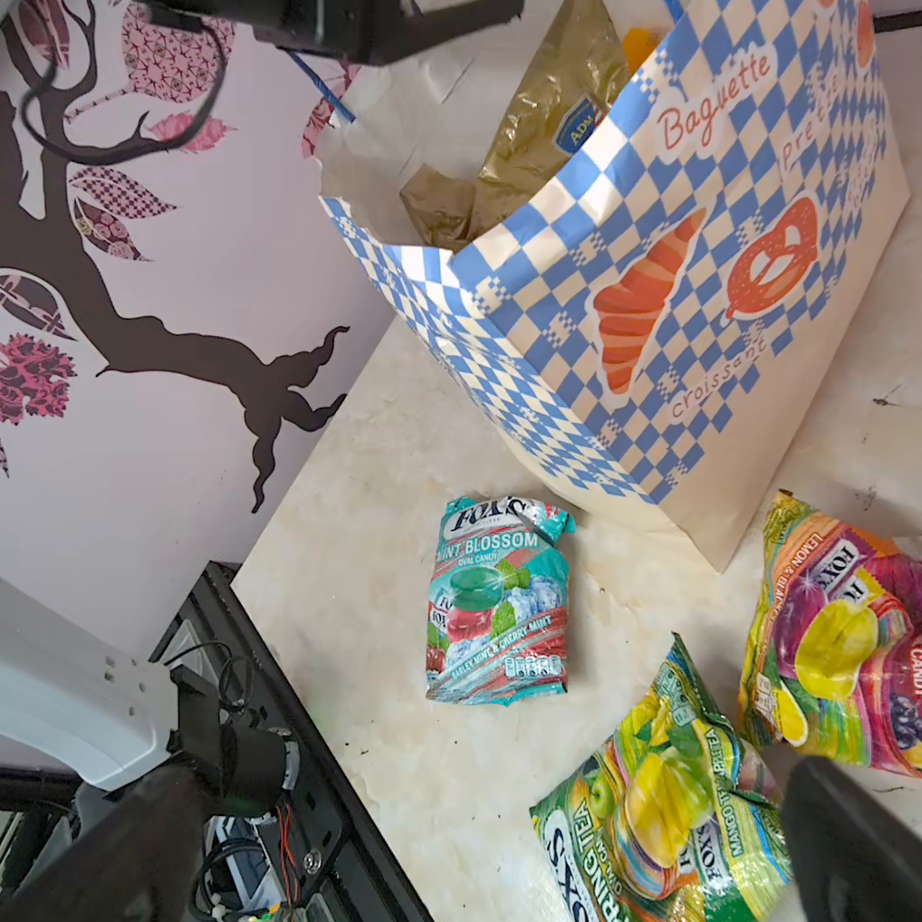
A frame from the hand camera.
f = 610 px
To help someone find the yellow-orange packet at pixel 915,657, should I tell them to look right of the green packet at pixel 661,838 in the image?
A: yes
B: no
Answer: A
True or false: from the camera, it is false that the green packet at pixel 661,838 is right of the yellow-orange packet at pixel 915,657?
A: false
B: true
Answer: B
